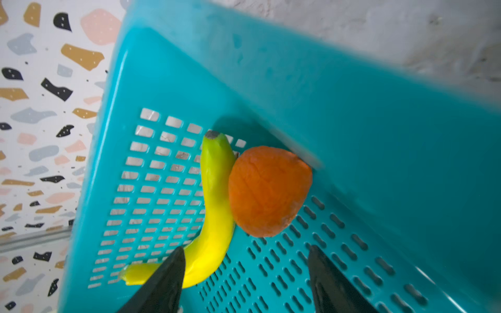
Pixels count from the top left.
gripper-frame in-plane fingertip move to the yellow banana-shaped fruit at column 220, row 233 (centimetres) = left 1.9 and down 2.3
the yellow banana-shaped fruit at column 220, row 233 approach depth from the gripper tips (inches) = 1.3
